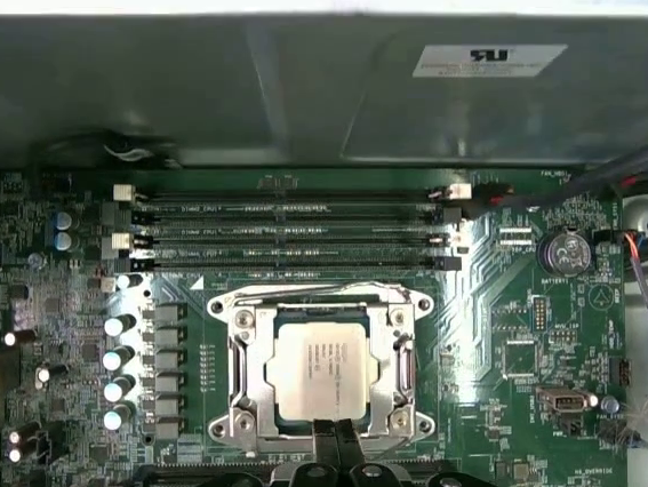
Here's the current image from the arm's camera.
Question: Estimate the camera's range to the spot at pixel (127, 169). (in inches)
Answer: I'd say 8 inches.

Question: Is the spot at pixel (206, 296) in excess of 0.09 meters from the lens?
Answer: yes

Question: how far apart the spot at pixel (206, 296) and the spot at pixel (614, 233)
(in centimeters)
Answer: About 19 centimeters apart.

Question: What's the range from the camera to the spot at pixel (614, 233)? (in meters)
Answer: 0.20 meters from the camera.

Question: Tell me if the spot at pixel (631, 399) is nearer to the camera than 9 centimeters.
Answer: no

